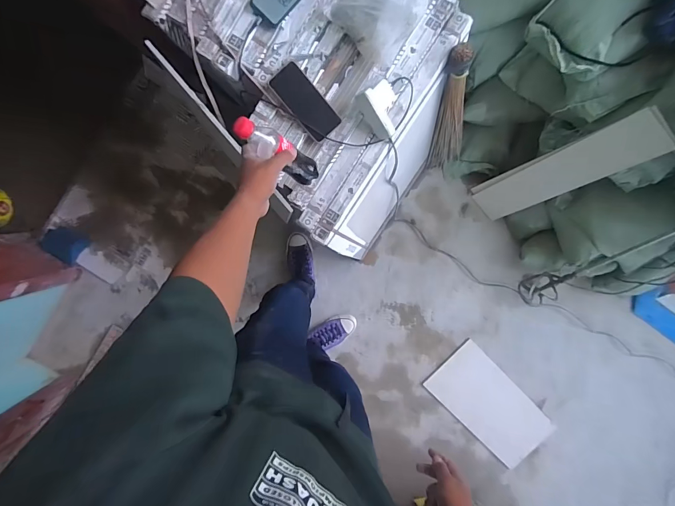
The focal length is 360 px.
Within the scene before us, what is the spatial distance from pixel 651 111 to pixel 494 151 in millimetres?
459

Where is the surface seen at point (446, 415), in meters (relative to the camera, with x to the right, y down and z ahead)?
(0.451, 0.673, 1.477)

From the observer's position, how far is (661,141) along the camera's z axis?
3.023 feet

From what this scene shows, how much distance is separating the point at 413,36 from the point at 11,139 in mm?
1801

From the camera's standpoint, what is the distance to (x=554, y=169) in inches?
47.28

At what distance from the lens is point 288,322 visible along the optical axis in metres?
0.757

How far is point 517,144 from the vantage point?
1268 millimetres

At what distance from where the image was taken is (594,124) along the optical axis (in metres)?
1.037

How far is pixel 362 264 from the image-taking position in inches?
54.74

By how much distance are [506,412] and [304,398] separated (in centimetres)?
124.4

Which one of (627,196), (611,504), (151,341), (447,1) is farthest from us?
(611,504)

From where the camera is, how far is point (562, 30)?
937 mm

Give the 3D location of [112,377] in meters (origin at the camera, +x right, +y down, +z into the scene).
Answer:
(-0.154, 0.085, 0.244)

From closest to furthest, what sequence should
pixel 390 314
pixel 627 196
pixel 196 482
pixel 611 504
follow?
1. pixel 196 482
2. pixel 627 196
3. pixel 390 314
4. pixel 611 504

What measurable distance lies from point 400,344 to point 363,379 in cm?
20.9

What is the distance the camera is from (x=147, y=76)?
1215mm

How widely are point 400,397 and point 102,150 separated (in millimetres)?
1461

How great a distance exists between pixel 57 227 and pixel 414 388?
1.461 metres

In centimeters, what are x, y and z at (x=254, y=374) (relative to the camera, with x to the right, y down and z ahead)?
(-13.9, 20.3, 59.6)

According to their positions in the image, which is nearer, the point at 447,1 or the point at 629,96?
the point at 447,1

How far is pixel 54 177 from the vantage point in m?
1.704

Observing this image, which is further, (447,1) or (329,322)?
(329,322)

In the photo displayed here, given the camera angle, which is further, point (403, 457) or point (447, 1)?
point (403, 457)
